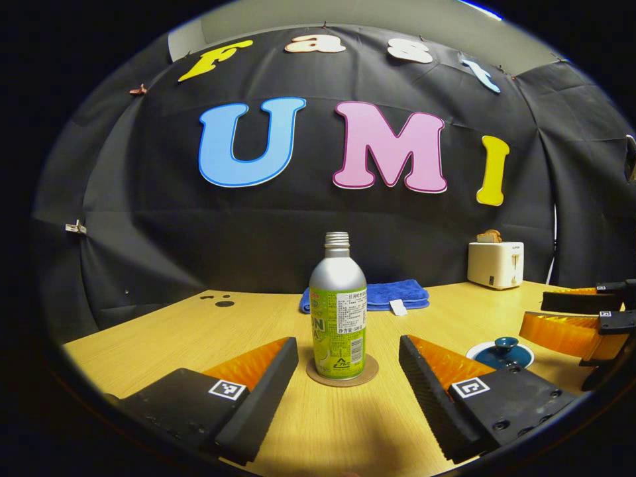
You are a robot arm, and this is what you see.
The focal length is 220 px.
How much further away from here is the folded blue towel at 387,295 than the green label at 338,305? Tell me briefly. 22.3 cm.
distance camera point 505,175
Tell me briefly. Maybe 44.5 cm.
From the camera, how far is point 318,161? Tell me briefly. Approximately 43.0 cm.
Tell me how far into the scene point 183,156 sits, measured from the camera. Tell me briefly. About 41.7 cm.
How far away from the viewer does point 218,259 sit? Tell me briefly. Maybe 45.5 cm.
